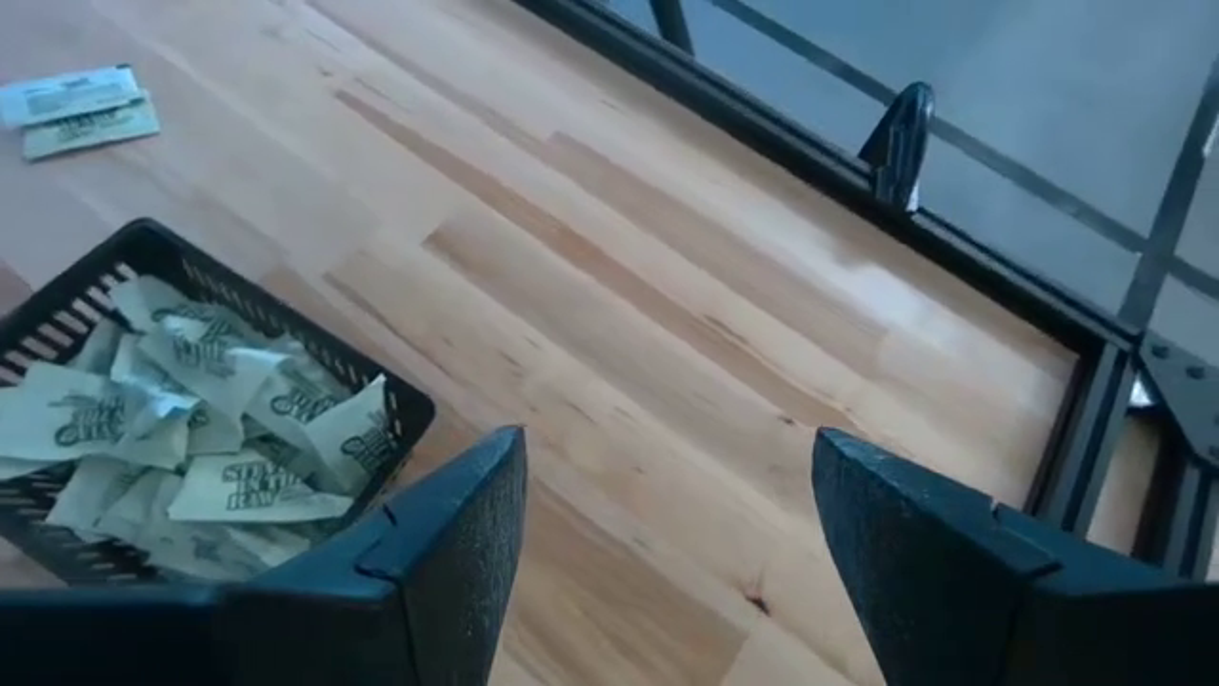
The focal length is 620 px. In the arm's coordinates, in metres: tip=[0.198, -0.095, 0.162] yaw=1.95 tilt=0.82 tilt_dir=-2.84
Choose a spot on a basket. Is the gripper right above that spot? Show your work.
Basket: pixel (143, 258)
Going straight down, the gripper lands at: (610, 567)
Offset right in the picture ≈ -0.203 m
Offset up in the picture ≈ 0.113 m
Picture right, in the arm's axes = (cos(yaw), sin(yaw)) = (cos(1.95), sin(1.95)) = (-0.370, 0.929)
Picture up, in the arm's axes = (-sin(yaw), cos(yaw)) = (-0.929, -0.370)
Move = offset right * picture right + offset up * picture up = -0.203 * (-0.370, 0.929) + 0.113 * (-0.929, -0.370) = (-0.030, -0.230) m
New position = tip + move = (0.198, -0.095) + (-0.030, -0.230) = (0.168, -0.325) m
Distance to move = sqrt((-0.030)^2 + (-0.230)^2) = 0.232 m
Lined up (within 0.02 m)? 0.232 >= 0.02, so no
